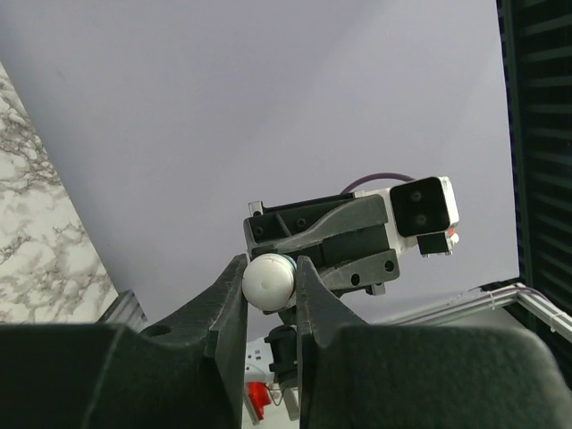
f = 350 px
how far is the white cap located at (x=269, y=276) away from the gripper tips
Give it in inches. 1.4 inches
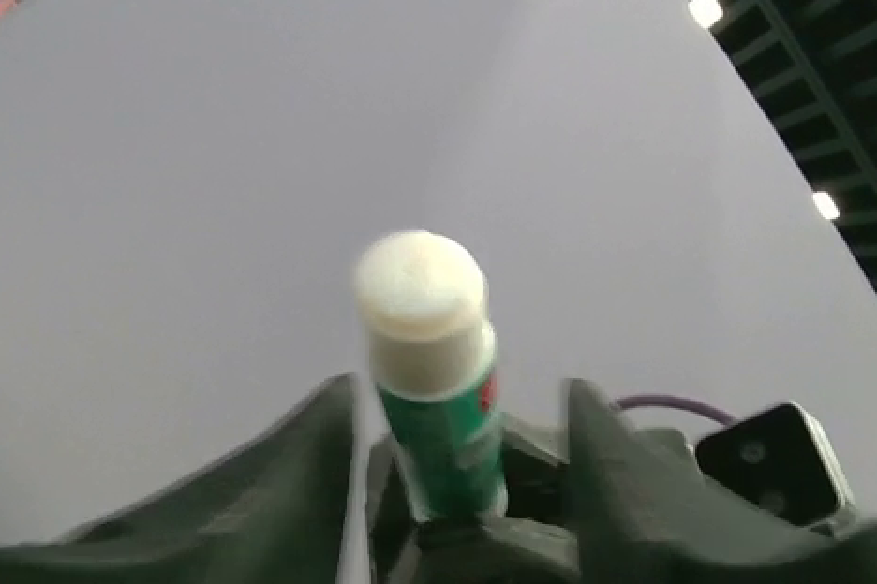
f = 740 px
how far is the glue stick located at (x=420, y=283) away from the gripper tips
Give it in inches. 2.1 inches
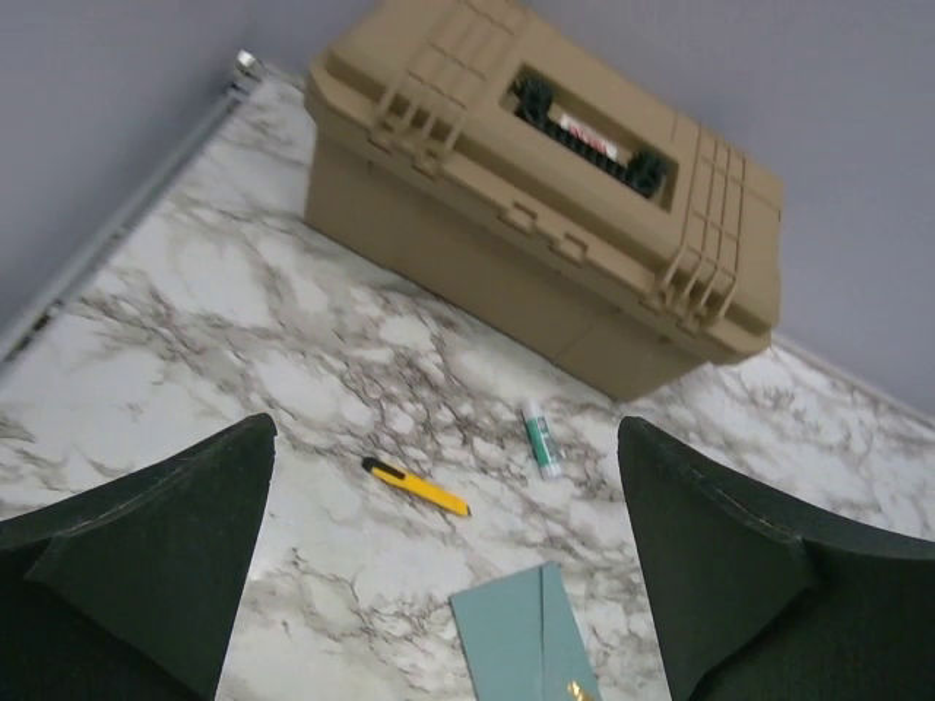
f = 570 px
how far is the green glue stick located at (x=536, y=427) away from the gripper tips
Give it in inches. 17.2 inches
